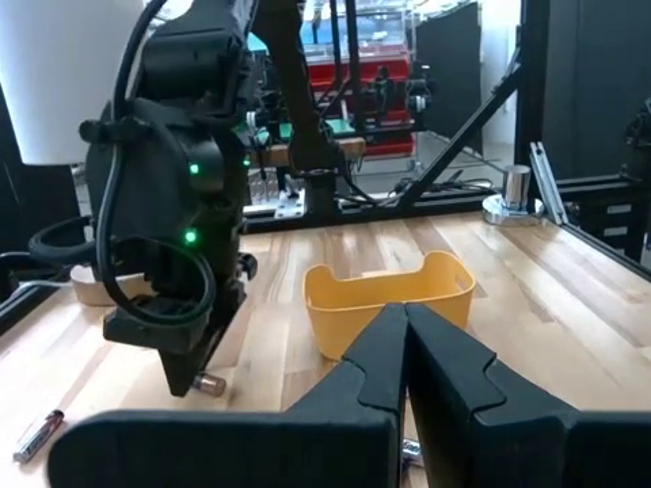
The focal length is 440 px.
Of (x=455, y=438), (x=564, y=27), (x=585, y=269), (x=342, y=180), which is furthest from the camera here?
(x=564, y=27)

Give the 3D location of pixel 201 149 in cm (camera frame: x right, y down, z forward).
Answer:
(-7.4, -5.7, 27.3)

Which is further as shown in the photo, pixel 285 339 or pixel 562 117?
pixel 562 117

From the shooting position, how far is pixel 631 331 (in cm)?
38.0

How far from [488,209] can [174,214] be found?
1.800 feet

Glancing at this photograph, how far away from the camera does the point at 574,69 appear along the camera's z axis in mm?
1976

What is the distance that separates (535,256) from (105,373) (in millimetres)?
503

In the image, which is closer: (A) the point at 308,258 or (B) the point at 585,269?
(B) the point at 585,269

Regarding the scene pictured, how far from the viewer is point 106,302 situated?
0.556 m

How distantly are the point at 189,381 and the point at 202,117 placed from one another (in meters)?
0.197

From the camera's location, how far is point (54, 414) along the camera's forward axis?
1.199 feet

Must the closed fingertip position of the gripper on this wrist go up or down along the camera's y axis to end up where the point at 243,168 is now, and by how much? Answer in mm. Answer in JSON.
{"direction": "up", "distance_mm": 75}

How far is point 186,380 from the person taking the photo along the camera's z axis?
34.5 centimetres

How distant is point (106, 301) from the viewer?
555 millimetres

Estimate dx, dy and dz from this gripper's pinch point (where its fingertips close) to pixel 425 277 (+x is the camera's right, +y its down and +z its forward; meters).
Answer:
(0.086, 0.016, 0.354)

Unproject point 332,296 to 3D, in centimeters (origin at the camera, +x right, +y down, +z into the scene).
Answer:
(0.9, 5.4, 45.9)

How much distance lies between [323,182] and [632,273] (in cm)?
46.8

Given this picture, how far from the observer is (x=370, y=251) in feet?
2.062

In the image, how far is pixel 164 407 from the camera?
370 mm

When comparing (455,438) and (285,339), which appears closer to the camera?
(455,438)

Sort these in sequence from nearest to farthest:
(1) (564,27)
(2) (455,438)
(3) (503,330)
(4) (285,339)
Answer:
(2) (455,438) → (3) (503,330) → (4) (285,339) → (1) (564,27)

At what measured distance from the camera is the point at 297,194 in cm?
87.7

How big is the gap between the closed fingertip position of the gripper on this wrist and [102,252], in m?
0.197

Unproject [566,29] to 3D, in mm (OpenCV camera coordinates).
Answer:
(1153, -1033, 1993)

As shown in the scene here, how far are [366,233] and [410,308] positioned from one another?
1.959 feet

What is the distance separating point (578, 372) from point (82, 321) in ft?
1.707

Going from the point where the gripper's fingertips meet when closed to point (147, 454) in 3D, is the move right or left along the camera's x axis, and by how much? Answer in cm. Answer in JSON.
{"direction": "left", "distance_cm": 3.5}
